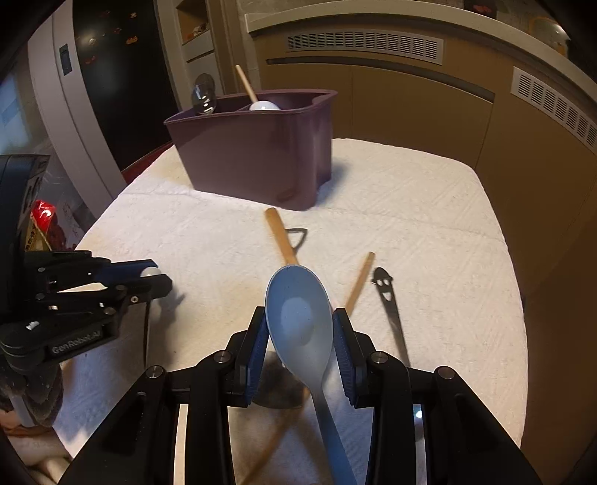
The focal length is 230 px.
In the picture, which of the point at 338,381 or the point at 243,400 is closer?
the point at 243,400

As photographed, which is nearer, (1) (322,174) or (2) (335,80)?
(1) (322,174)

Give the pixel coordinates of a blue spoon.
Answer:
[299,317]

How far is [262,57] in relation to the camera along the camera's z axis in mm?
737

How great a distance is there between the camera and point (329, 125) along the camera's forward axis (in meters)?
0.209

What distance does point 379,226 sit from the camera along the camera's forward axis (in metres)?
0.209

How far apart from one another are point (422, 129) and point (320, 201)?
1.794ft

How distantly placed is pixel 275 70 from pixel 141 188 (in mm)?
813

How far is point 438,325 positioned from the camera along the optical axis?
0.473 ft

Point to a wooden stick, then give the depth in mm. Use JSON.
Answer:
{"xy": [358, 280], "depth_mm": 176}

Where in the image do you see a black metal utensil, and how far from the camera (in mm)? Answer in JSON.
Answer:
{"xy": [388, 295], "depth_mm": 165}

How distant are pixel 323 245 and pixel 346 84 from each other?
702 mm

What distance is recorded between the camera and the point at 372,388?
0.221 feet

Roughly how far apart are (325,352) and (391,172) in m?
0.237

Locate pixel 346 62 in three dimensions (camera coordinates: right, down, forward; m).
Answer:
(0.153, -0.616, 0.544)

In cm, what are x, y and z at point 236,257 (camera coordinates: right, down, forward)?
(-5.6, 0.4, 20.2)

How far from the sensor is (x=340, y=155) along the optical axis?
0.300 meters

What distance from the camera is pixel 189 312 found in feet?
0.559

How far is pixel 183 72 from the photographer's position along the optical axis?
4.749 feet

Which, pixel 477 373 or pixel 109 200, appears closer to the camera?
pixel 477 373
